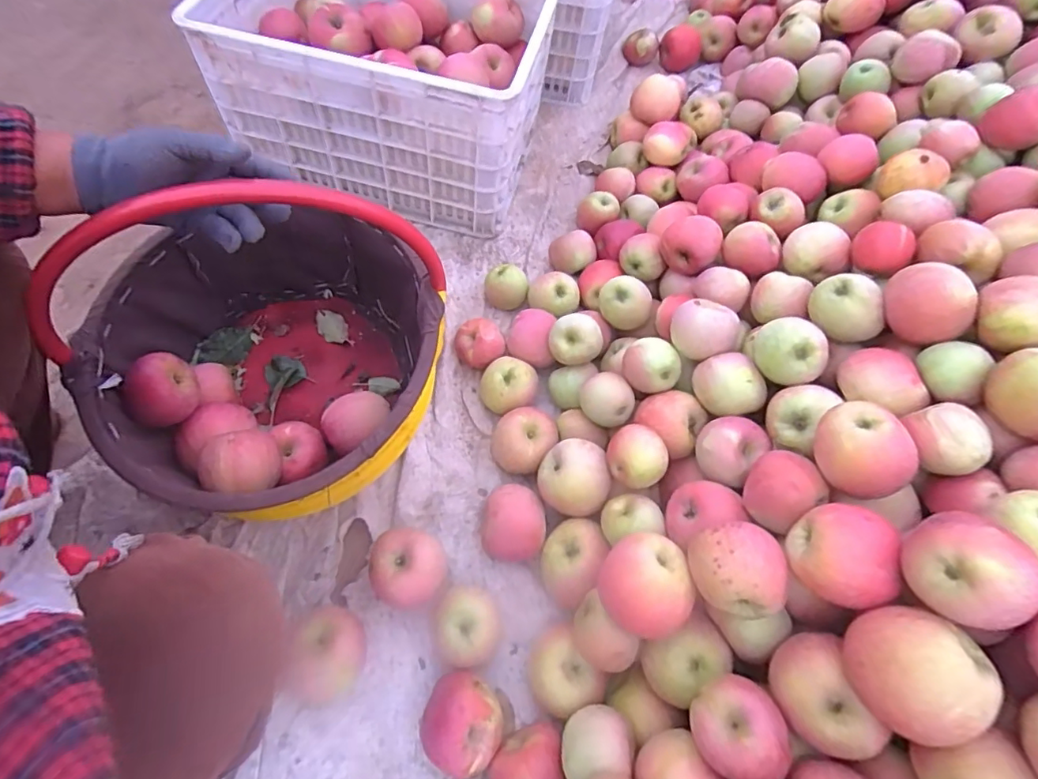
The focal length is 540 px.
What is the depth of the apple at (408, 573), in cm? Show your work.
Edge pixels: (407, 527), (407, 609)
Physical size ≈ 9.2 cm
Apparent size = 609 − 527 = 82 px
Depth = focal length × physical size ÷ apparent size = 540 × 9.2 ÷ 82 = 60.6 cm
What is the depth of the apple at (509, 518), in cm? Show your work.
Edge pixels: (513, 483), (513, 562)
Physical size ≈ 9.3 cm
Apparent size = 562 − 483 = 79 px
Depth = focal length × physical size ÷ apparent size = 540 × 9.3 ÷ 79 = 63.6 cm
